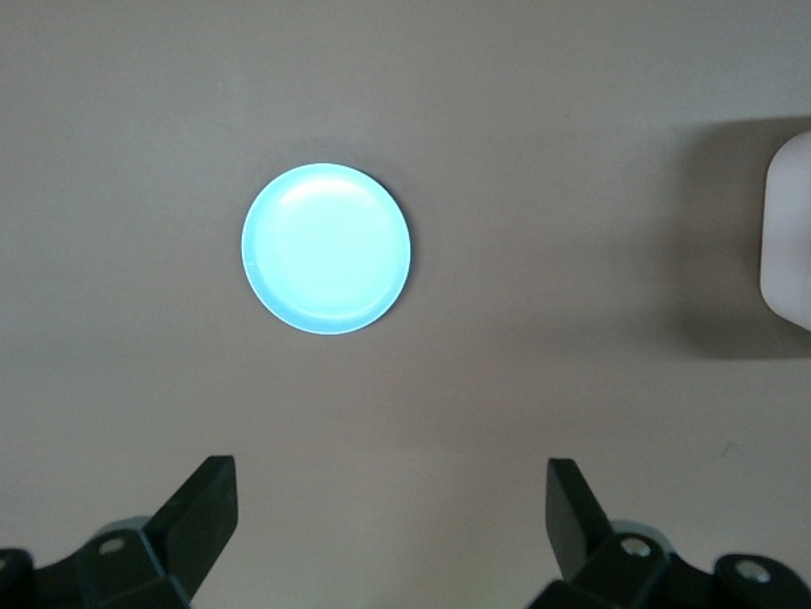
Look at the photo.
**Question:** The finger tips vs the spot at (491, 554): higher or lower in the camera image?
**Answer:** higher

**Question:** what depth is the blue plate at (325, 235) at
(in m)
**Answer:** 0.576

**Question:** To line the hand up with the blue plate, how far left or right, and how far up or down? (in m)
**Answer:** 0.098 to the left and 0.083 up

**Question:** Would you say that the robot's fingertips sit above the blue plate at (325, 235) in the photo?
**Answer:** no

